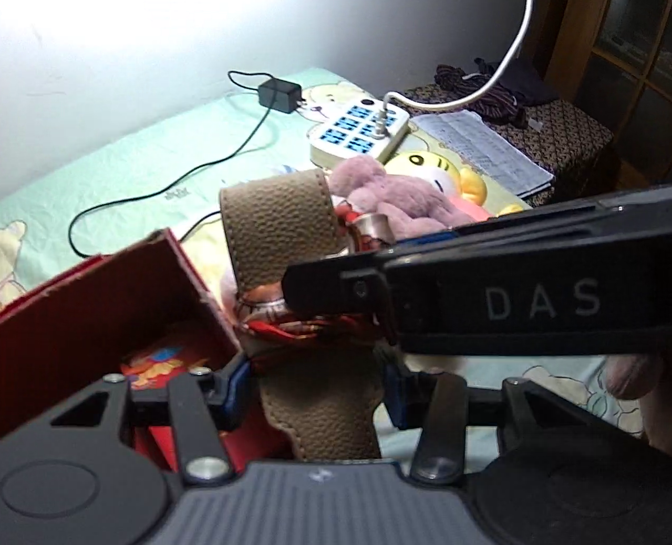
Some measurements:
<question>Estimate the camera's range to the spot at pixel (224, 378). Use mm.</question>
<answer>~111 mm</answer>
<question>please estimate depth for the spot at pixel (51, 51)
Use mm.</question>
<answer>~376 mm</answer>
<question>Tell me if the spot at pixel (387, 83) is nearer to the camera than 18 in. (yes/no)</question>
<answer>no</answer>
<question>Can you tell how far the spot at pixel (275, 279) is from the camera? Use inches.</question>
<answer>~5.7 in</answer>
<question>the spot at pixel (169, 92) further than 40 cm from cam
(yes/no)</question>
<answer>yes</answer>
